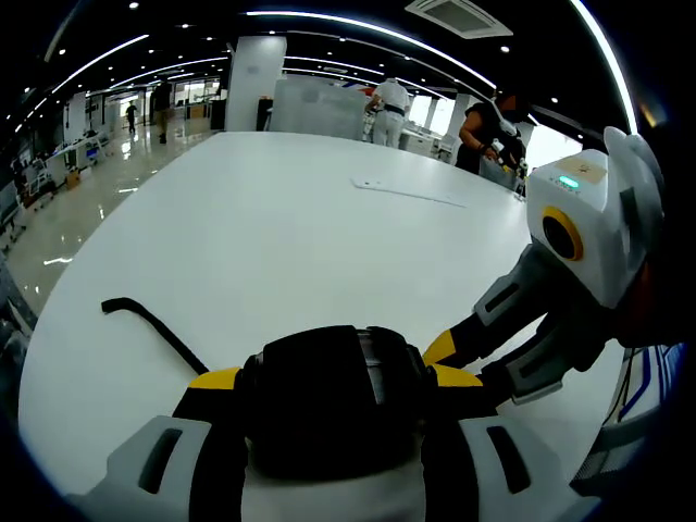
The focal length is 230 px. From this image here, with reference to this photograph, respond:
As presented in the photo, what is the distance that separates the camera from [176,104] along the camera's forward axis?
3329mm

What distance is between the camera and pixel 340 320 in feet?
0.649

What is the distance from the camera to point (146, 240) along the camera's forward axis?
211mm

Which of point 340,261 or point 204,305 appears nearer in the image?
point 204,305

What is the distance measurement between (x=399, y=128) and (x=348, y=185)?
2463 mm

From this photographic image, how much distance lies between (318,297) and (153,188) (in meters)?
0.404

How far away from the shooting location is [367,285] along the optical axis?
0.239m

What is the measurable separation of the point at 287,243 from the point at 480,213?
1.728ft

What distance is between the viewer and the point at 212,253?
0.731 ft

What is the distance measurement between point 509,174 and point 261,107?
4213 mm

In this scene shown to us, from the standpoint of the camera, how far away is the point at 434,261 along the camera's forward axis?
0.300 metres

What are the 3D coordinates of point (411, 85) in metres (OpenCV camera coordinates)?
(1.947, -5.140, 4.868)

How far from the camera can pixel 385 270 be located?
10.40 inches

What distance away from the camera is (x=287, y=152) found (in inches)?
23.10

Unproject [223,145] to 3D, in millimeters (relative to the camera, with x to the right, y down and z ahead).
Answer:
(-383, -385, 591)

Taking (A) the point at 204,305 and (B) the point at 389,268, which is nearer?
(A) the point at 204,305

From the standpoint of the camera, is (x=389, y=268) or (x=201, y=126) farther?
(x=201, y=126)

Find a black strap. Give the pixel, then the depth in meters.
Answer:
(151,321), 0.127 meters
